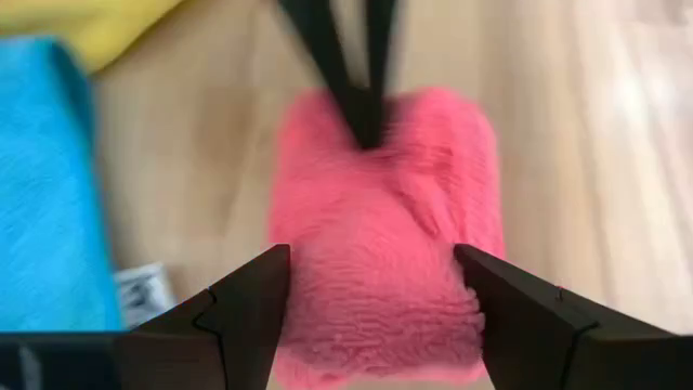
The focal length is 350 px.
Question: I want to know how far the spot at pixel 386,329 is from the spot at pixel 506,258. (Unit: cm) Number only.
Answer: 8.3

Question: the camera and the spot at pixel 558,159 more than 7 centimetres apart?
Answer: Yes

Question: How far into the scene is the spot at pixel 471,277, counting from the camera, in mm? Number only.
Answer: 94

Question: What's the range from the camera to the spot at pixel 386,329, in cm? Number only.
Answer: 8.7

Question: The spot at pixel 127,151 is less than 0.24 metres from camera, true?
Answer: Yes

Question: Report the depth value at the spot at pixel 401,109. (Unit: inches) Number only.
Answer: 4.7

